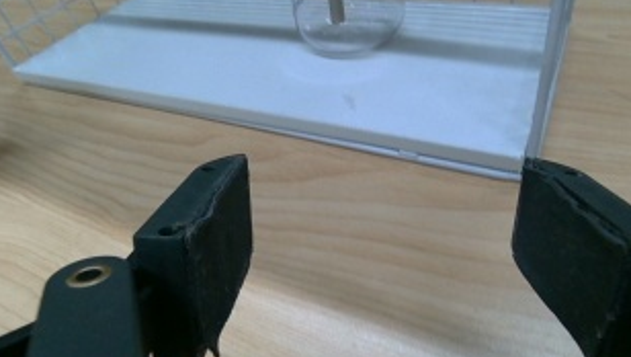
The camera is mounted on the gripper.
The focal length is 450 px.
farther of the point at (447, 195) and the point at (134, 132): The point at (134, 132).
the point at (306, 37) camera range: 287 millimetres.
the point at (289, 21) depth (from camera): 337 millimetres.
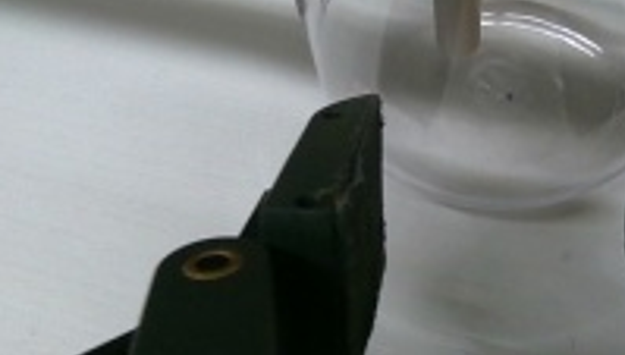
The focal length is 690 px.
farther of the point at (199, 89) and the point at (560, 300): The point at (199, 89).
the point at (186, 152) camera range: 154 millimetres.
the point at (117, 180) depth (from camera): 154 millimetres.
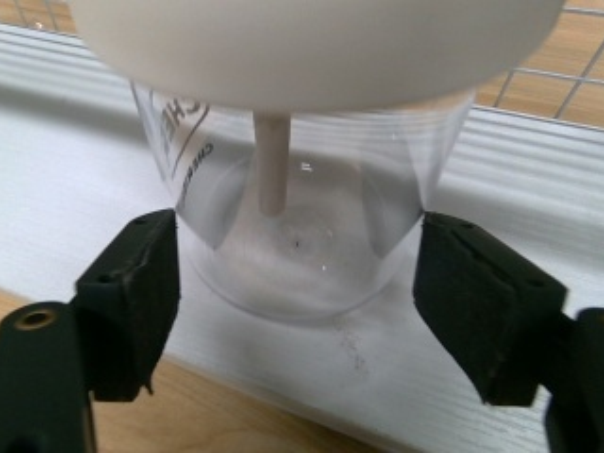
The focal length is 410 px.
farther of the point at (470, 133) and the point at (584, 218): The point at (470, 133).
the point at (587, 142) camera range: 183 millimetres.
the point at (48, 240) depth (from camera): 143 millimetres.
